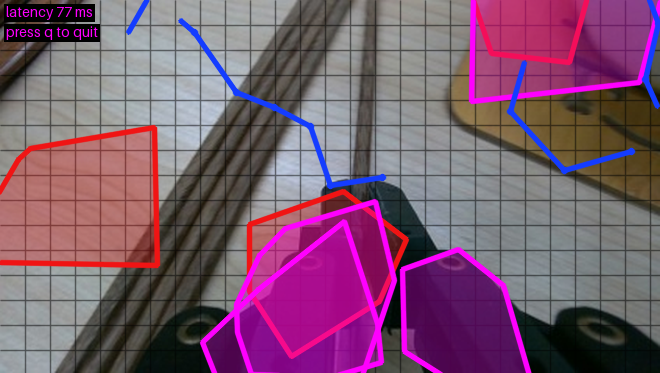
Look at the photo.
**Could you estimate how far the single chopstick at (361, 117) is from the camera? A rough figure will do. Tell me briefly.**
Its depth is about 13 cm.

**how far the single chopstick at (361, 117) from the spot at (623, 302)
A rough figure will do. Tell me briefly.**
It's about 10 cm.

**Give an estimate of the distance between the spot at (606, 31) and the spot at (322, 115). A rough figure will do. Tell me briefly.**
Looks like 9 cm.

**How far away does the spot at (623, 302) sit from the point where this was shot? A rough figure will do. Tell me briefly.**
That's 11 cm.

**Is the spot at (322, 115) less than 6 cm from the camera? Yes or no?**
no

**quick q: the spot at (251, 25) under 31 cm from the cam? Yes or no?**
yes

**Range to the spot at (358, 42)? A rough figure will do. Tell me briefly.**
It's about 14 cm away.

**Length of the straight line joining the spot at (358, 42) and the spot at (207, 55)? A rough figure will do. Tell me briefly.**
Roughly 6 cm.

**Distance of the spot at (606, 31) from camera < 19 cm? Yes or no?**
yes

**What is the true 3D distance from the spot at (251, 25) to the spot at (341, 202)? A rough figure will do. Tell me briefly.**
Estimated: 10 cm.

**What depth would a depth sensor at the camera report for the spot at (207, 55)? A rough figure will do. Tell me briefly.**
The spot at (207, 55) sits about 14 cm away.

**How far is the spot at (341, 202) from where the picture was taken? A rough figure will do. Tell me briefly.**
Looks like 9 cm.

